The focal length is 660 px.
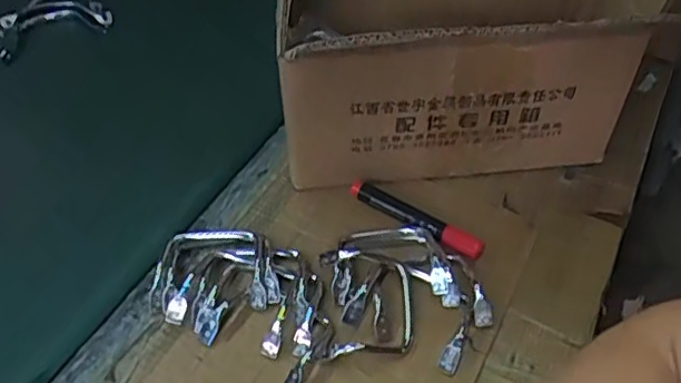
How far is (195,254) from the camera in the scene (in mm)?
579

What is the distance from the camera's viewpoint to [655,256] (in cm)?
80.0

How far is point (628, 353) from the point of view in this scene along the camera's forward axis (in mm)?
333

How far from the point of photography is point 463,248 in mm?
572

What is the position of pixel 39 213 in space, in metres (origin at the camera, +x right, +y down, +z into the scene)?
(-0.301, 0.022, 0.658)

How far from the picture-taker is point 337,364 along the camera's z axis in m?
0.502

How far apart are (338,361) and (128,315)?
0.179 m

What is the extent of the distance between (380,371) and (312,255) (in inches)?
4.85

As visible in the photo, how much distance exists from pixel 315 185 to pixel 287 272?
108mm

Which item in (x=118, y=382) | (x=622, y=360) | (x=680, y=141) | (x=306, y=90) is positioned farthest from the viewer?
(x=680, y=141)

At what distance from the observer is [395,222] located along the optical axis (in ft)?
1.961

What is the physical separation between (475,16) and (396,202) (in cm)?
27.2

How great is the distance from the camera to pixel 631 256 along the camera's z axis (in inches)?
31.35

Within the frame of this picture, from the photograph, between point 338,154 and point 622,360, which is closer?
point 622,360

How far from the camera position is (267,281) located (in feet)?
1.797

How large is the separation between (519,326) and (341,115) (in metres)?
0.231

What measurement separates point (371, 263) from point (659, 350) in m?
0.259

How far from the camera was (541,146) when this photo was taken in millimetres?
614

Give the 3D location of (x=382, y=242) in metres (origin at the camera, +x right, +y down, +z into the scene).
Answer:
(0.036, 0.044, 0.574)

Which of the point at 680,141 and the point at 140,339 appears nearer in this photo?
the point at 140,339

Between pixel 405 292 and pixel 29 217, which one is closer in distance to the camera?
pixel 405 292

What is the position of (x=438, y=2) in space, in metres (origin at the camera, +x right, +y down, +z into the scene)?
(0.112, -0.215, 0.749)

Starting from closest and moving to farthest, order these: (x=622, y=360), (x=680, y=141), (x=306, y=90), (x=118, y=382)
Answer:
(x=622, y=360) < (x=118, y=382) < (x=306, y=90) < (x=680, y=141)
